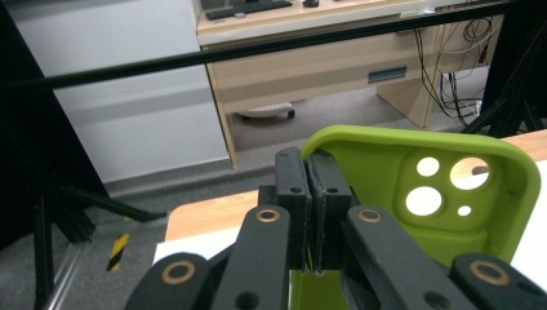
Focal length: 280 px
In this image, the depth of the phone case at (368, 168) is roughly 0.11 m.
Comparing the point at (155, 22) and the point at (238, 80), the smaller distance from the camera belongs to the point at (155, 22).
Between the point at (439, 61) and the phone case at (368, 168), the distance is 1.68 m.
The point at (408, 45) appears at a camera distance of 1.41 m.
